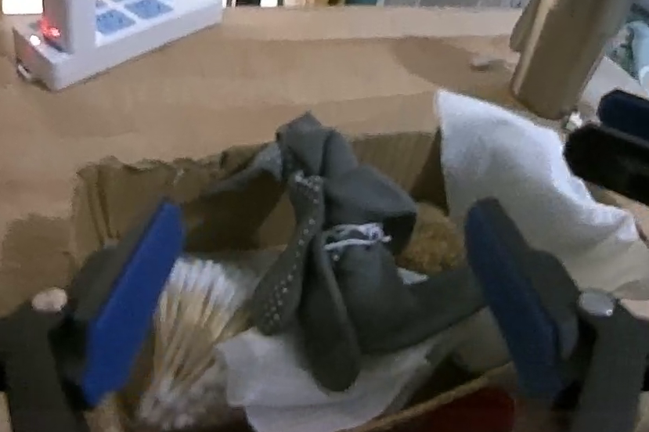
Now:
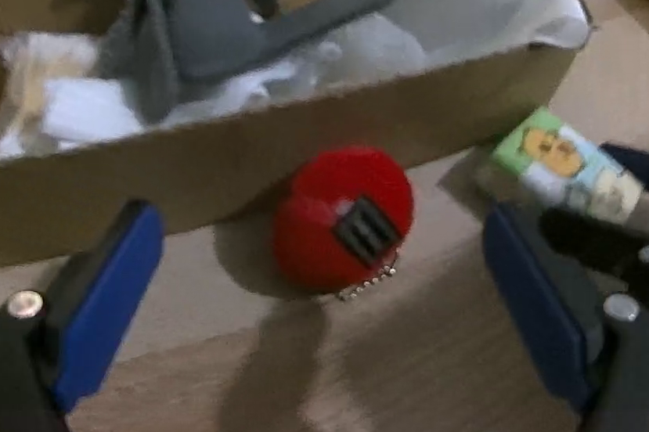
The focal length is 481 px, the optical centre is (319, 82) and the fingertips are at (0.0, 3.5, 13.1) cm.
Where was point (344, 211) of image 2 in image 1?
out of view
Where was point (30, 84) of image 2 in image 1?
[177, 324]
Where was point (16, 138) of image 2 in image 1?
[176, 391]
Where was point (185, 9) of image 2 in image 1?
[358, 287]
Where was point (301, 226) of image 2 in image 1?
out of view
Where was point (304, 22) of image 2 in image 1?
[458, 300]
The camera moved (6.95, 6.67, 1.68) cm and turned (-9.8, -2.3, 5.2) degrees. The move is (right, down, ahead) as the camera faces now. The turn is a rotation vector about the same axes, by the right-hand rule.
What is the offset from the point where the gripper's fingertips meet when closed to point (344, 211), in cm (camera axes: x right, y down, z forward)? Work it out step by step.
Same point in image 1: out of view, so can't triangulate
Estimated depth ≈ 14.0 cm
Right of the camera ≈ 0.8 cm
Down from the camera ≈ 3.9 cm
Offset = (right, down, depth) - fingertips = (0.8, 3.9, 14.0) - (0.0, 3.5, 13.1) = (0.8, 0.4, 0.9) cm
Between the fingers? maybe
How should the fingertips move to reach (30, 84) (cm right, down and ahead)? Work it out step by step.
Same point in image 1: (177, 324)
Lens distortion: too large to triangulate
Estimated depth ≈ 16.4 cm
Right of the camera ≈ -11.4 cm
Down from the camera ≈ 0.1 cm
Offset = (right, down, depth) - fingertips = (-11.4, 0.1, 16.4) - (0.0, 3.5, 13.1) = (-11.4, -3.4, 3.3) cm
Between the fingers? no
